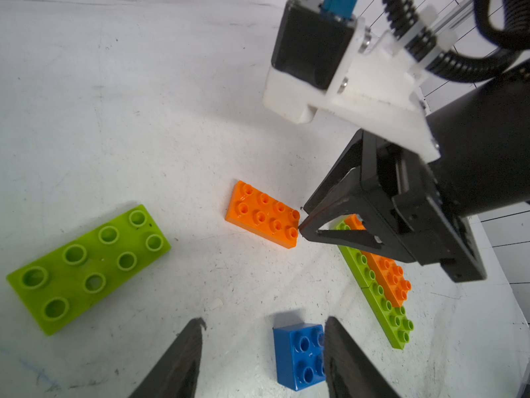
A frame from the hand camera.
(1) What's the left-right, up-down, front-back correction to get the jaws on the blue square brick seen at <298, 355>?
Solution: 31 mm to the right, 62 mm down and 25 mm forward, gripper frame.
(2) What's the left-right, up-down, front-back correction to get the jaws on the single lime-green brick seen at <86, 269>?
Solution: 82 mm to the left, 9 mm up and 22 mm forward, gripper frame.
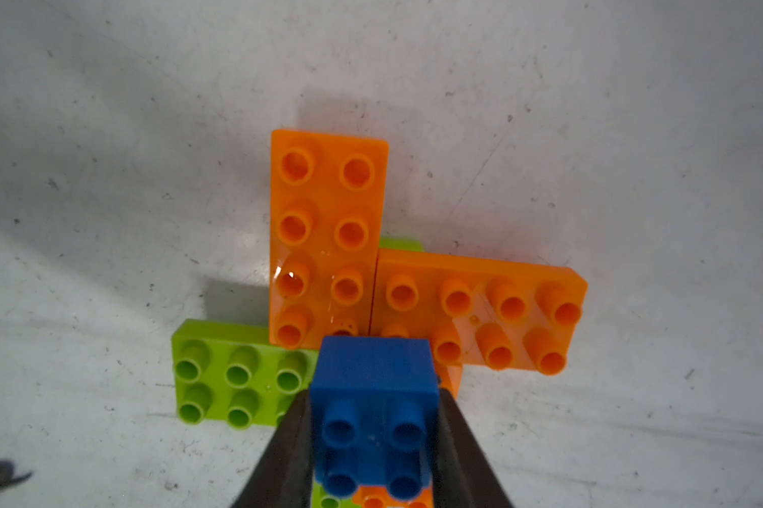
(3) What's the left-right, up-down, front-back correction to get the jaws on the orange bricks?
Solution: 15 mm to the left, 42 mm up and 22 mm forward, gripper frame.
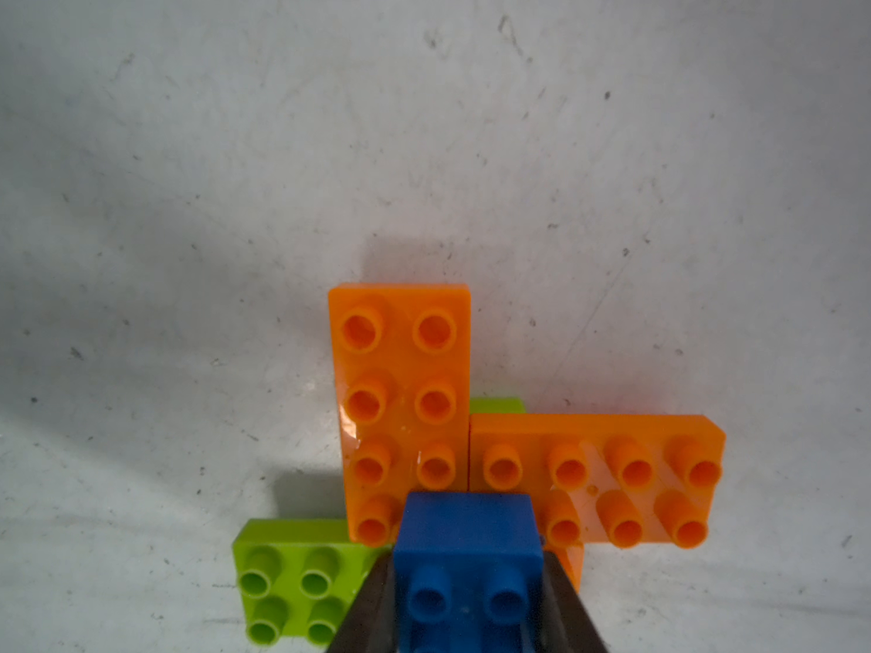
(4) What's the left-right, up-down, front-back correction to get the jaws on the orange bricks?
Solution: 17 mm to the left, 38 mm up and 15 mm forward, gripper frame.
